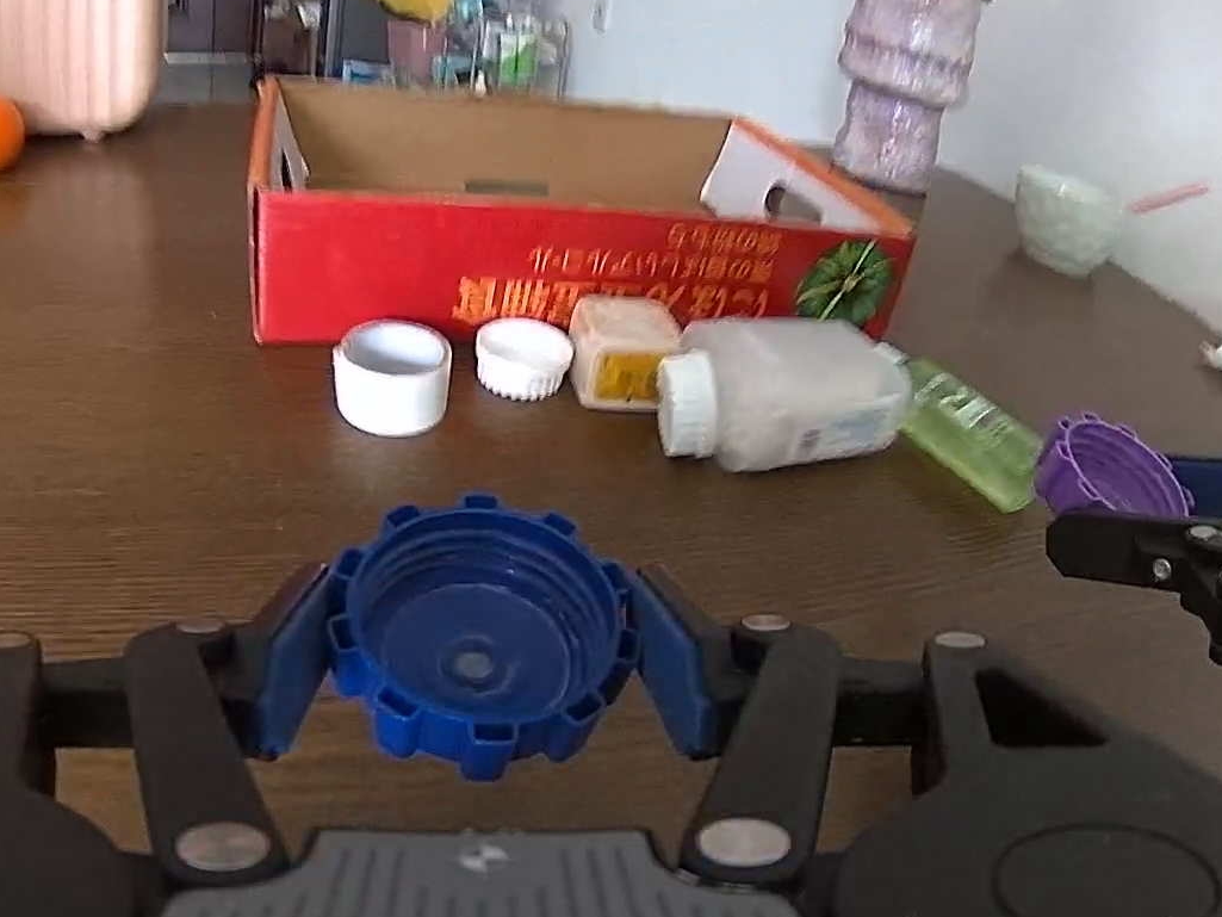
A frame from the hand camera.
Q1. If the arm was aimed at the frosted bottle seen at (780, 392) but stopped at the white lid seen at (525, 360), on which side of its target did it miss, right or left?
A1. Left

Q2. If the blue notched cap seen at (476, 644) were slid straight toward the frosted bottle seen at (780, 392), would it move right or left across the image?
A2. Right

